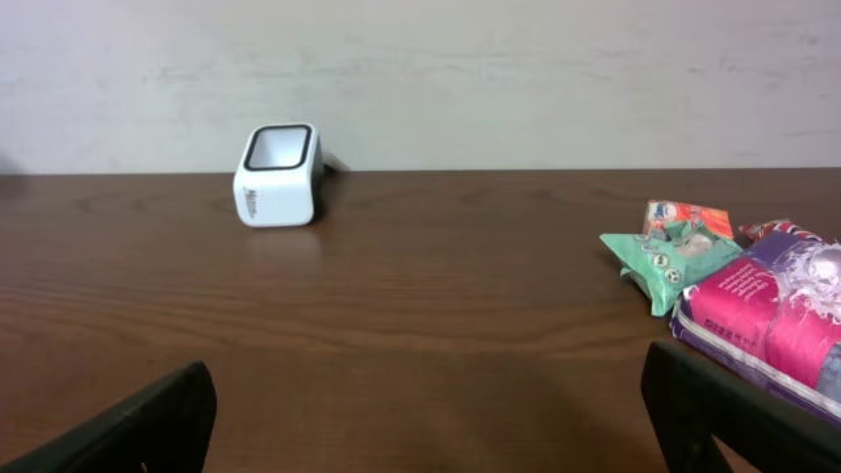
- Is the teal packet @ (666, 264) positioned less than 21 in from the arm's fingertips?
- Yes.
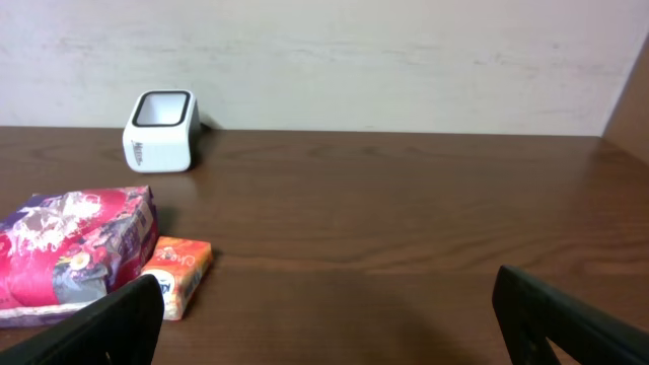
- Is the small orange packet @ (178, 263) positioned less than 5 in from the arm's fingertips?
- No.
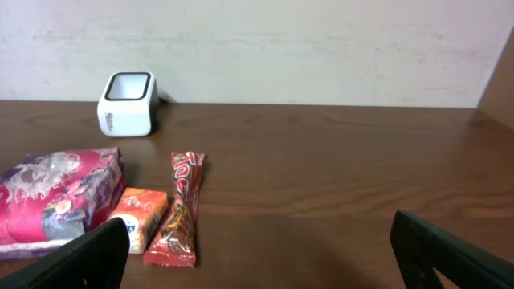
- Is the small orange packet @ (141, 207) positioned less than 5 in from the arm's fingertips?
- No.
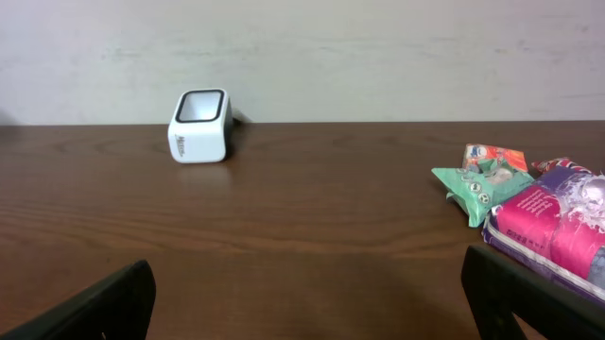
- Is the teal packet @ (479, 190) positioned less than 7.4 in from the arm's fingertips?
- No.
